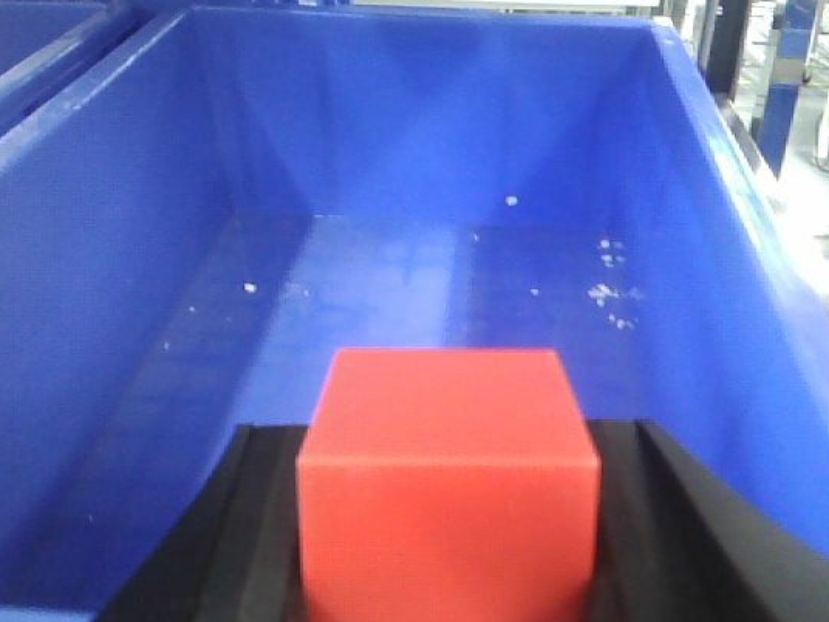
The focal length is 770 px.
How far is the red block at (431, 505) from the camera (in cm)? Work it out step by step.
Physical span ≈ 3.2 cm
Edge pixels: (297, 505), (599, 505)
Apparent span = 599 − 297 = 302 px
Depth = focal length × physical span / apparent span = 770 × 3.2 / 302 = 8.2 cm
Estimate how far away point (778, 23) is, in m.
0.866
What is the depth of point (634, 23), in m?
0.531
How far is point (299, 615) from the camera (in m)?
0.078
